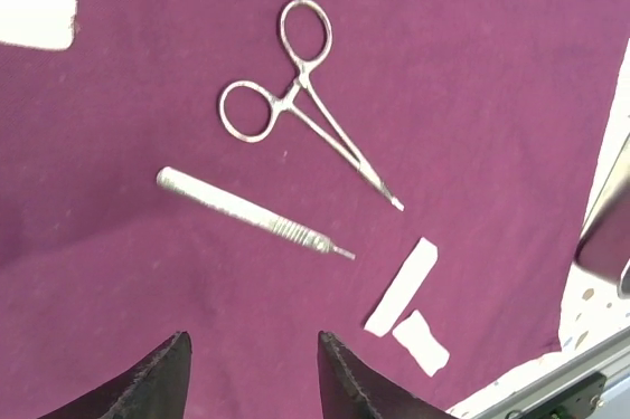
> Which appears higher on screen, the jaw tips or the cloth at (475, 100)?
the cloth at (475, 100)
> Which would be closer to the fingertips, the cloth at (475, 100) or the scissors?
scissors
